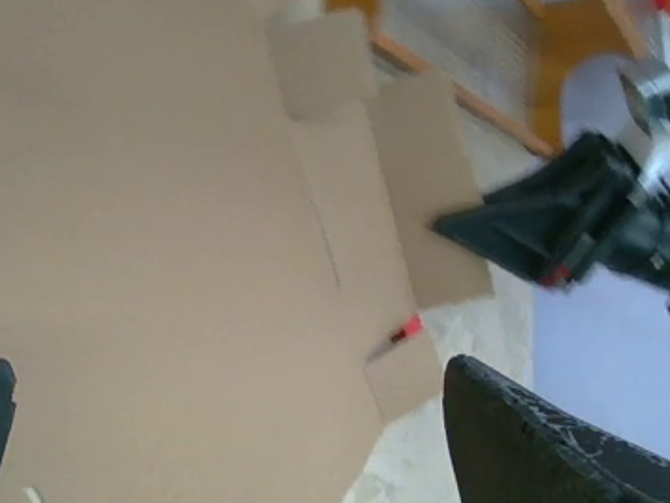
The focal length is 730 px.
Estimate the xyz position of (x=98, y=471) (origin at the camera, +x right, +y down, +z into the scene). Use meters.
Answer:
(-0.105, 0.098, 0.316)

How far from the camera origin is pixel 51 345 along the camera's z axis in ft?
0.973

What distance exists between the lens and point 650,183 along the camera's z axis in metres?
0.500

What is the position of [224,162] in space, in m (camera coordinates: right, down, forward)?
(-0.061, -0.049, 0.401)

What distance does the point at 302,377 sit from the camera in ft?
1.516

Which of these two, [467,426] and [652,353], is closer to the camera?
[467,426]

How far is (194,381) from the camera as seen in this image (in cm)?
37.5

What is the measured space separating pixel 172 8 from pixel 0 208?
148 mm

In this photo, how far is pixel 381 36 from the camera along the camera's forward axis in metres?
0.516

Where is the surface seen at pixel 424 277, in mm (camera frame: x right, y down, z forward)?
(67, 20, 566)

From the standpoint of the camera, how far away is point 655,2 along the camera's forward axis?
78.6 cm

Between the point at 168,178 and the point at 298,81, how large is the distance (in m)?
0.143

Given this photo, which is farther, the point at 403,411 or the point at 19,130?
the point at 403,411

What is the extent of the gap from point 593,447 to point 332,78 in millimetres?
401

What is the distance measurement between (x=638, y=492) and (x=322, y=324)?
0.407 metres

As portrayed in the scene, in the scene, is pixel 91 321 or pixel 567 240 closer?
pixel 91 321

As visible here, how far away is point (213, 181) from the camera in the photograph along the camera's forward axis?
0.392 meters

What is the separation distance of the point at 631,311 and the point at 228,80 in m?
0.663

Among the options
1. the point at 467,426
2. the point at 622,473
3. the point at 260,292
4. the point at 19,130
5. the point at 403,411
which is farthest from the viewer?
the point at 403,411

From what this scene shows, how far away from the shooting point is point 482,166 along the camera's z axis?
0.770 meters

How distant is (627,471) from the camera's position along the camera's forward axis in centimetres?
9.1

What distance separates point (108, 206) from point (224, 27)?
0.137 metres

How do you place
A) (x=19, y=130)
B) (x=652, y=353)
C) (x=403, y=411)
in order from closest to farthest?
(x=19, y=130) < (x=403, y=411) < (x=652, y=353)
